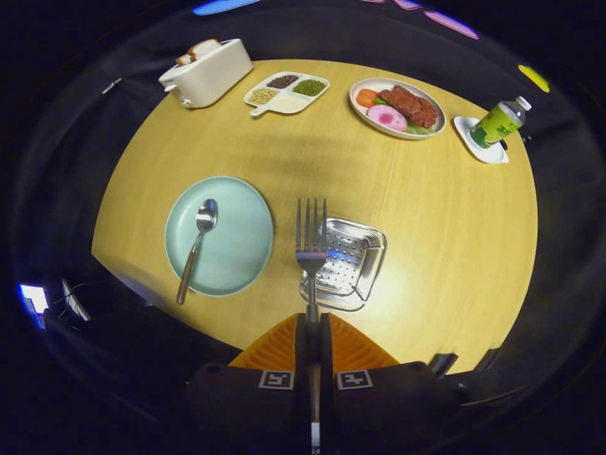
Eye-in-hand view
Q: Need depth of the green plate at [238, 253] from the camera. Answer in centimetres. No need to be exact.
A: Around 31 cm.
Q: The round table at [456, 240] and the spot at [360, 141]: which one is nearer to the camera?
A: The round table at [456, 240].
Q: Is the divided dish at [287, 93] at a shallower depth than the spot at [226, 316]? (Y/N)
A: N.
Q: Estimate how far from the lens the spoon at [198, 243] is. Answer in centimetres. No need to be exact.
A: Around 32 cm.
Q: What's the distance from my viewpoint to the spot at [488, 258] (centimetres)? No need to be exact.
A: Around 25 cm.
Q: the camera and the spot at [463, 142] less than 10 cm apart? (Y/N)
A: N.
